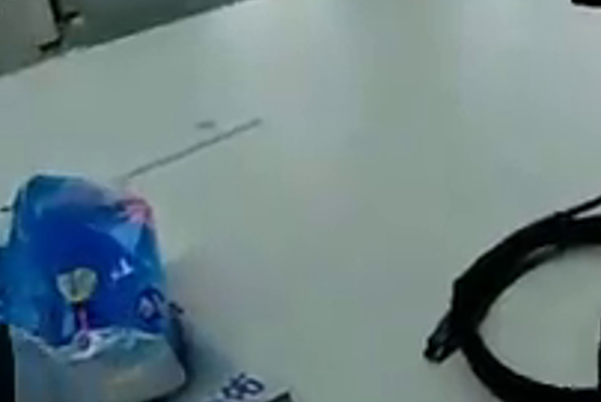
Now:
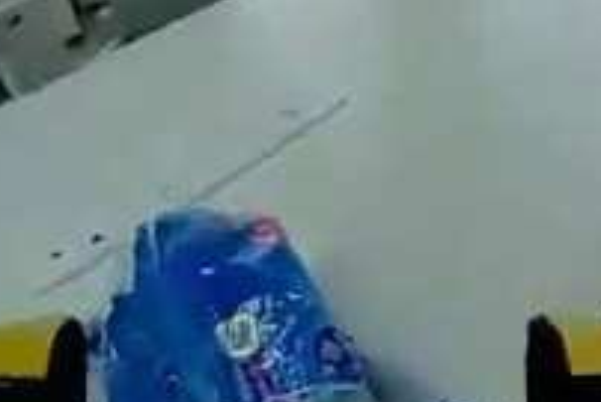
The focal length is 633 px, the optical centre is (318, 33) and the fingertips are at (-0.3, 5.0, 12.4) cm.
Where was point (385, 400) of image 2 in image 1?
[189, 363]
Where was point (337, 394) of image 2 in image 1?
[139, 342]
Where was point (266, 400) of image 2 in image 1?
[78, 334]
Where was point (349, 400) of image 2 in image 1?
[149, 351]
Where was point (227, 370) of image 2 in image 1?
[57, 308]
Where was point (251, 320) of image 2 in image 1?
[92, 273]
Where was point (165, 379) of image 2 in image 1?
out of view
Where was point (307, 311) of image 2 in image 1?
[140, 273]
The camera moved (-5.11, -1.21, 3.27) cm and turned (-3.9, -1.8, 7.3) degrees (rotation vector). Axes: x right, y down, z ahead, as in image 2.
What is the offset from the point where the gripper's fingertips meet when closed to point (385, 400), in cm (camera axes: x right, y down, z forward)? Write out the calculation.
In image 1: (189, 363)
Lens distortion: too large to triangulate
Depth by eye ≈ 20.9 cm
Right of the camera ≈ 2.5 cm
Down from the camera ≈ 13.8 cm
Offset = (right, down, depth) − fingertips = (2.5, 13.8, 20.9) − (-0.3, 5.0, 12.4) = (2.8, 8.8, 8.5) cm
Between the fingers? no
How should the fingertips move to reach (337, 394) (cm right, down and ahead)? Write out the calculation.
In image 1: (139, 342)
Lens distortion: too large to triangulate
Depth by eye ≈ 18.3 cm
Right of the camera ≈ 0.6 cm
Down from the camera ≈ 11.8 cm
Offset = (right, down, depth) − fingertips = (0.6, 11.8, 18.3) − (-0.3, 5.0, 12.4) = (0.9, 6.8, 5.9) cm
Between the fingers? no
